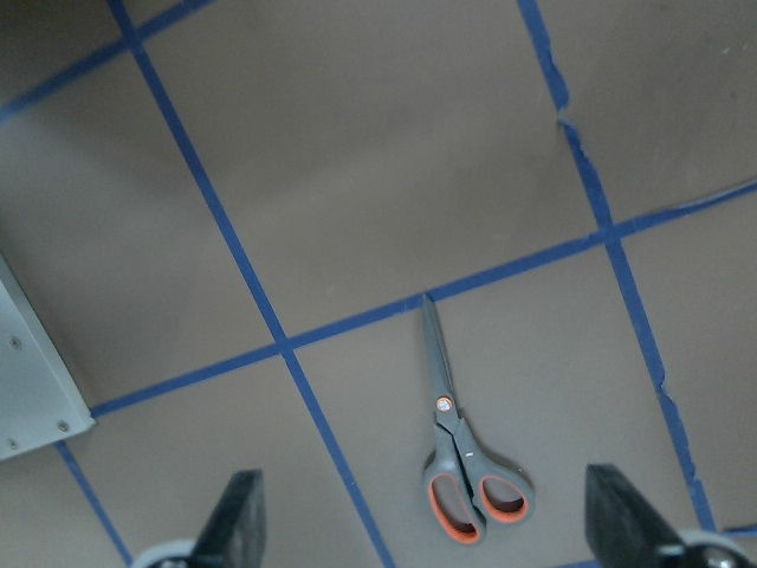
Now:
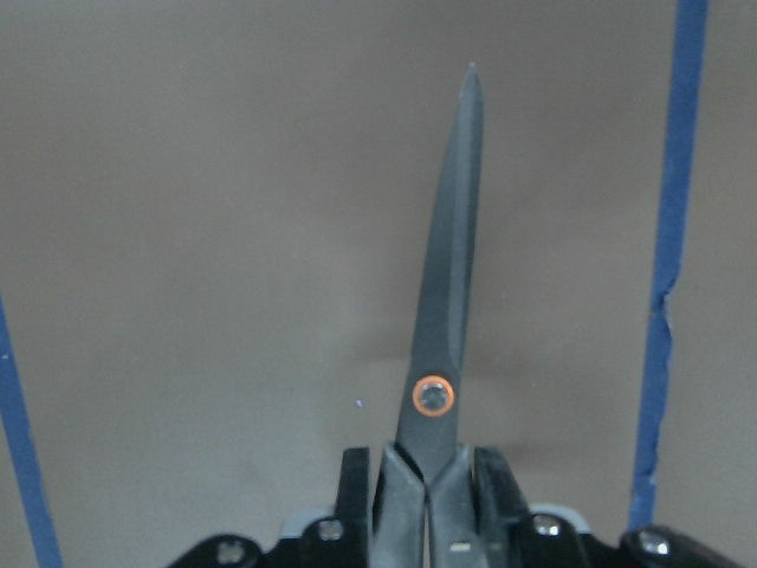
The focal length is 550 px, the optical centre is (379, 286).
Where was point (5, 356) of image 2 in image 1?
[353, 482]
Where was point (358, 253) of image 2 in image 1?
[497, 401]
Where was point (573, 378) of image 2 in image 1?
[629, 433]
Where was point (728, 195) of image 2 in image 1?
[678, 327]
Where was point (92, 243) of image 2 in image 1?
[377, 426]
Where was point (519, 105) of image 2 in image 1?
[551, 318]
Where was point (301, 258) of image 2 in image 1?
[470, 410]
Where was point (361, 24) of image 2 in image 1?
[465, 308]
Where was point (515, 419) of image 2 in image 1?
[605, 460]
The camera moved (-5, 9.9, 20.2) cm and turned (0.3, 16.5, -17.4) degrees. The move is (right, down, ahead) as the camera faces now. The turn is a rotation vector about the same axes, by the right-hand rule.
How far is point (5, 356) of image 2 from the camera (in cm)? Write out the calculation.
Same point in image 1: (353, 482)
Lens distortion: small
Without the rotation = (353, 482) rotated by (-0.3, -16.5, 17.4) degrees = (125, 457)
Parallax in x = 125 − 5 = 120 px
Pixels from centre = 125 − 379 = -254 px
Depth = (focal length × move right − pixels from centre × move ahead) ÷ parallax = (550 × (-5) − (-254) × 20.2) ÷ 120 = (-2750 − (-5130.8)) ÷ 120 = 2380.8 ÷ 120 = 19.8 cm
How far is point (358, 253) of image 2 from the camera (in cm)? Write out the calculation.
Same point in image 1: (497, 401)
Lens distortion: small
Without the rotation = (497, 401) rotated by (-0.3, -16.5, 17.4) degrees = (299, 409)
Parallax in y = 409 − 253 = 156 px
Pixels from centre = 409 − 286 = 123 px
Depth = (focal length × move down − pixels from centre × move ahead) ÷ parallax = (550 × 9.9 − 123 × 20.2) ÷ 156 = (5445 − 2484.6) ÷ 156 = 2960.4 ÷ 156 = 19.0 cm
